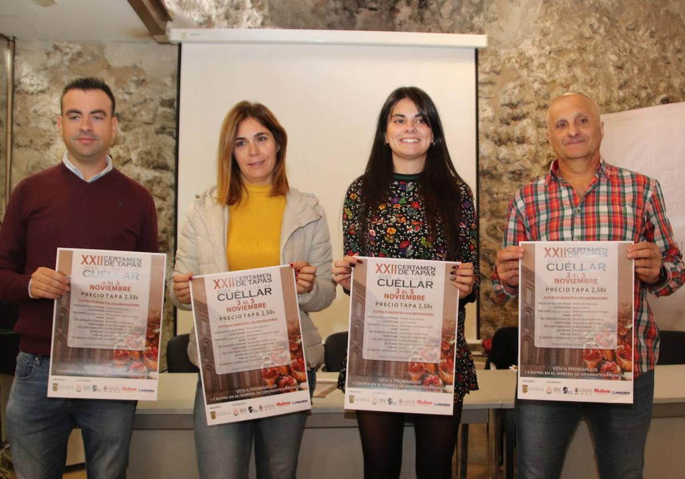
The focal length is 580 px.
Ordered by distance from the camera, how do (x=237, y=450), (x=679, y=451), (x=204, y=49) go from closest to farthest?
(x=237, y=450), (x=679, y=451), (x=204, y=49)

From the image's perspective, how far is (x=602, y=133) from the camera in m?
2.16

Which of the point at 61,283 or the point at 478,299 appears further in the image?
the point at 478,299

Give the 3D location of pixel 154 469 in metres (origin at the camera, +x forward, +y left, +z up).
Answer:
(2.35, 0.76, -0.94)

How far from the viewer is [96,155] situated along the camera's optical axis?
2.09 meters

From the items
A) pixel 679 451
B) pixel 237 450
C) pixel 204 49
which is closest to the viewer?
pixel 237 450

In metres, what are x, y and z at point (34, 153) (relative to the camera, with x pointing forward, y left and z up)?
(4.34, 2.32, 0.65)

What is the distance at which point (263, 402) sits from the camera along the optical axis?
5.92ft

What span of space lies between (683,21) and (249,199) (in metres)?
4.45

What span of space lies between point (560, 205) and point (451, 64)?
265cm

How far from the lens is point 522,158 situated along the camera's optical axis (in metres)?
4.64

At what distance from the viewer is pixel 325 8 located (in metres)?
4.62

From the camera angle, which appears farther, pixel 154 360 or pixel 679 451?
pixel 679 451

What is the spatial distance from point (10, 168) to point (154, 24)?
1519 mm

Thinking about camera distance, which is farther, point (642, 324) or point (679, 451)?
point (679, 451)

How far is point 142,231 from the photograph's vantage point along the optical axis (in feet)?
7.00

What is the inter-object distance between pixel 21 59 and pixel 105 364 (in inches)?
135

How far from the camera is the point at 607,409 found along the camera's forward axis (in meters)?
1.94

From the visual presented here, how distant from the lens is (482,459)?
410 centimetres

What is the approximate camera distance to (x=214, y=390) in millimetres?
1798

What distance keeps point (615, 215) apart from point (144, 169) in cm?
355

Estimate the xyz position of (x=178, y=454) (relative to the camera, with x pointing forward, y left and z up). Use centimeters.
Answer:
(236, 67, -88)

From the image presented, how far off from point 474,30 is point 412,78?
774 millimetres
